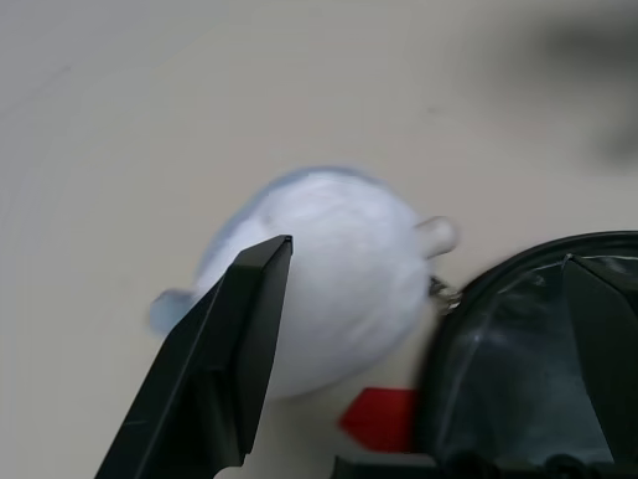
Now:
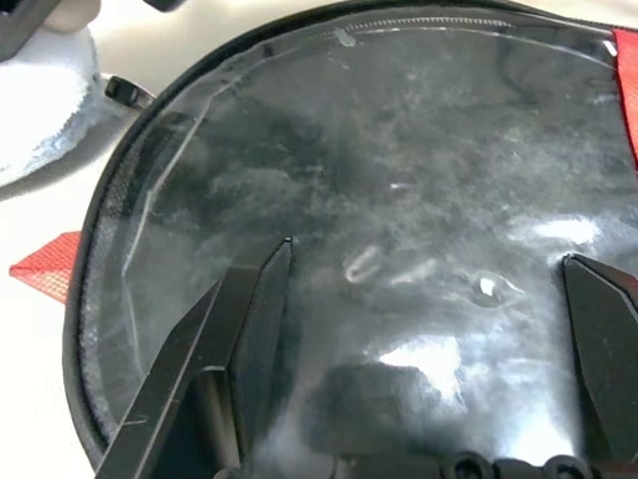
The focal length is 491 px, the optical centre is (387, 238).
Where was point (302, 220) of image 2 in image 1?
hidden
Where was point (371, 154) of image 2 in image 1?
out of view
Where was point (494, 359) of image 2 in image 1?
out of view
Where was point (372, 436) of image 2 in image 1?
out of view
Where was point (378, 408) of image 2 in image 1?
out of view
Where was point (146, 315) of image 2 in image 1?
out of view
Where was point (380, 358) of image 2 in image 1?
out of view
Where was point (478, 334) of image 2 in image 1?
out of view
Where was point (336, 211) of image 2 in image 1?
out of view
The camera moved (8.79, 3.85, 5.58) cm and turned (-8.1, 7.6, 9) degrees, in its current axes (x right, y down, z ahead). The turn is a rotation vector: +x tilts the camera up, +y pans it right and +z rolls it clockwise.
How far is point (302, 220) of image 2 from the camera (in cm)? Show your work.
Same point in image 1: hidden, so can't triangulate
Depth by eye ≈ 13.5 cm
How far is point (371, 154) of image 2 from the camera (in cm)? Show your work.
Same point in image 1: out of view, so can't triangulate
Depth by eye ≈ 14.1 cm
